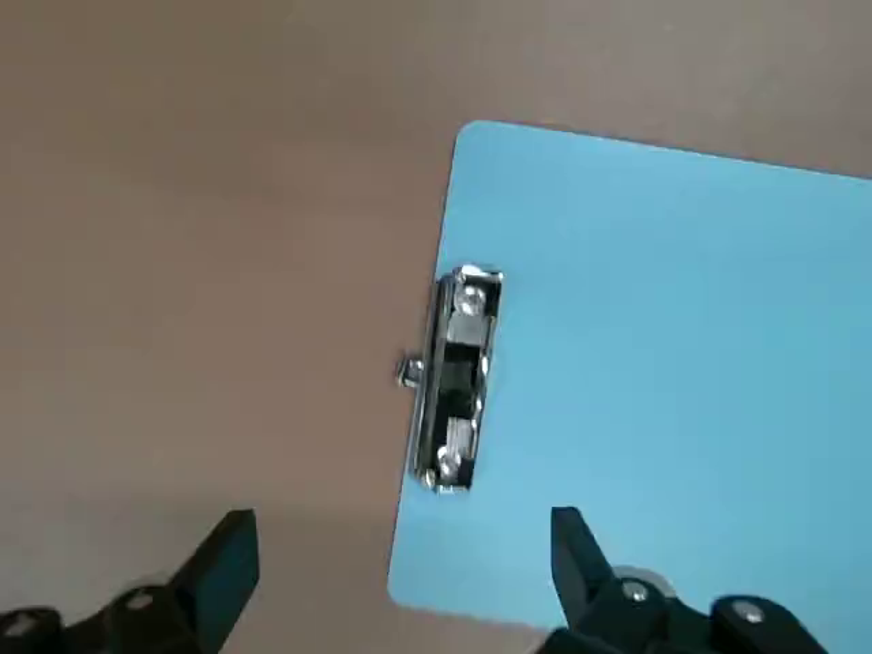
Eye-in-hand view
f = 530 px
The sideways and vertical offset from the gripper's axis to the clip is 16 millimeters to the right and 26 millimeters up.
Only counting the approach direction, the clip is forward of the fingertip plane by 70 millimeters.
